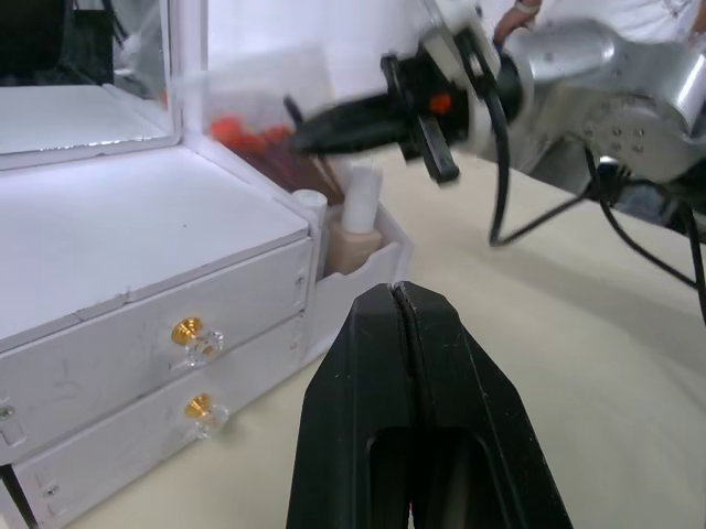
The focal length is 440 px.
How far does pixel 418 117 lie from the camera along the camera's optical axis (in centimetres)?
24.8

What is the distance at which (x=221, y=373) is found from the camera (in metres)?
0.224

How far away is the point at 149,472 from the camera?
22.3 centimetres

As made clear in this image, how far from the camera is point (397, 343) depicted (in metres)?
0.070

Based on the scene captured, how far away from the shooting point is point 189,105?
0.288 meters

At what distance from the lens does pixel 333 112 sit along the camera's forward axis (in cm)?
26.7

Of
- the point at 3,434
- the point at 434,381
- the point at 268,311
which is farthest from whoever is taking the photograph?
the point at 268,311

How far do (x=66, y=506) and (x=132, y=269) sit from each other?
0.110 m

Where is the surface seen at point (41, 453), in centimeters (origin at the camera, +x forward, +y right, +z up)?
(16.6, -12.1, -7.5)

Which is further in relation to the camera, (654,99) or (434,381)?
(654,99)

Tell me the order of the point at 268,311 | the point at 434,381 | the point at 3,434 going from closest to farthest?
the point at 434,381, the point at 3,434, the point at 268,311

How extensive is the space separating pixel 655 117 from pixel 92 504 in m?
0.360

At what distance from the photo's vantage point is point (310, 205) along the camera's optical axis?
9.85 inches

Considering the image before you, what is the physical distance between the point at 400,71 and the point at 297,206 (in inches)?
3.80

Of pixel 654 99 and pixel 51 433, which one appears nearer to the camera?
pixel 51 433

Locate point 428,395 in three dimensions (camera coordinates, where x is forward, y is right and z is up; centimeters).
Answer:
(6.3, 1.1, -2.0)

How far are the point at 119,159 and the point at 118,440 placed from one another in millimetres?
174

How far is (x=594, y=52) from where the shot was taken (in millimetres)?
260

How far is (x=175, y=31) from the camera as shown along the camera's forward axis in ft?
0.883

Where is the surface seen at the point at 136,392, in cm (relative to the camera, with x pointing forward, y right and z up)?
(18.8, -9.5, -5.8)

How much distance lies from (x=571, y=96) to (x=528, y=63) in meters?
0.038

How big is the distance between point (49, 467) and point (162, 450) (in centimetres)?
5.4

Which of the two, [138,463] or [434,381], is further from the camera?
[138,463]
